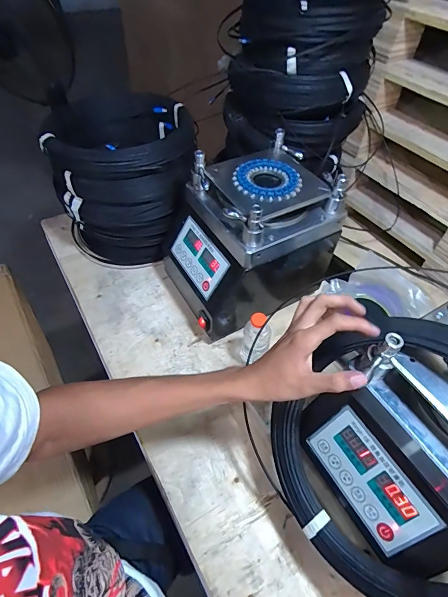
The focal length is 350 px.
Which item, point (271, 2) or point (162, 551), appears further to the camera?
point (271, 2)

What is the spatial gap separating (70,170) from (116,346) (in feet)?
1.151

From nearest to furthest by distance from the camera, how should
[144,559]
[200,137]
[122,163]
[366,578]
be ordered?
[366,578], [144,559], [122,163], [200,137]

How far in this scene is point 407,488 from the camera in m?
0.400

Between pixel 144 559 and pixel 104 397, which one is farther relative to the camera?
pixel 144 559

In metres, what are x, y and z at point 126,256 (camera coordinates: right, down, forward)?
(-0.230, -0.100, 0.820)

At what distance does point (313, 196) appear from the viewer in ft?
1.948

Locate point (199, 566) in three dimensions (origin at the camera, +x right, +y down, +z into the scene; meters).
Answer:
(-0.034, 0.374, 0.486)

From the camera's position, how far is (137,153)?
0.633 meters

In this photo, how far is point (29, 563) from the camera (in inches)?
9.51

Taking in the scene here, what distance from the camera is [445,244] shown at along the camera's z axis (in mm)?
915

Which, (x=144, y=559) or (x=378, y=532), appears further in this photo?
(x=144, y=559)

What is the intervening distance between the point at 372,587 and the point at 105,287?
0.693m

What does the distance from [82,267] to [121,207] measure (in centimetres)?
21.5

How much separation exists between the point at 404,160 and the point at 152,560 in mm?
1107

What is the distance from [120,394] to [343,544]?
0.324 m

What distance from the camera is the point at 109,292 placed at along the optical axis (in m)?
0.793

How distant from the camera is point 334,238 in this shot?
2.183 feet

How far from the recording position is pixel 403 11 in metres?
0.764

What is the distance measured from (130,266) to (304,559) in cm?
65.9

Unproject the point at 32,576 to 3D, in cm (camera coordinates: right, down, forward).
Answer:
(-13.1, 19.0, 23.7)

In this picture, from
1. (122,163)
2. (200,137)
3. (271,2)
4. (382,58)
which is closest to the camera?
(122,163)

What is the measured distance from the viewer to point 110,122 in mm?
837
